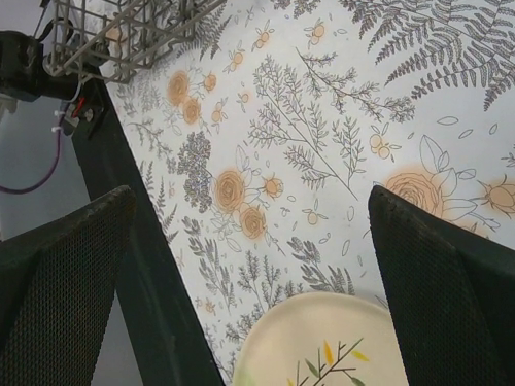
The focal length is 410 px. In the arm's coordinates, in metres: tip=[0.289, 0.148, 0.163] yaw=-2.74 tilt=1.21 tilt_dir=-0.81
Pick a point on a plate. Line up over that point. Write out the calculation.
Plate: pixel (318, 339)
Going straight down, the gripper lands at: (415, 208)
Gap right in the image: about -0.073 m
Gap up in the image: about -0.091 m
Image right, in the arm's axes = (cos(yaw), sin(yaw)) = (cos(-2.74), sin(-2.74)) = (-0.920, -0.391)
Image up, in the arm's axes = (-sin(yaw), cos(yaw)) = (0.391, -0.920)
Move = gap right * image right + gap up * image up = -0.073 * (-0.920, -0.391) + (-0.091) * (0.391, -0.920) = (0.032, 0.112) m
New position = tip + move = (0.289, 0.148) + (0.032, 0.112) = (0.321, 0.260) m
Distance to move = sqrt(0.032^2 + 0.112^2) = 0.116 m
Lined up already (within 0.02 m)? 0.116 >= 0.02, so no
